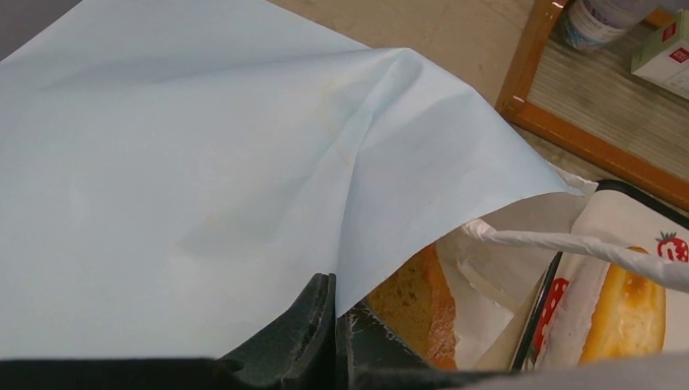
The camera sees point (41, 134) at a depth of 22.2 cm.
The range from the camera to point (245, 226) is 21.1 cm.
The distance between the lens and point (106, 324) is 20.5 cm.
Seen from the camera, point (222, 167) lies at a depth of 21.8 cm.
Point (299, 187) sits 21.0 cm from the camera.
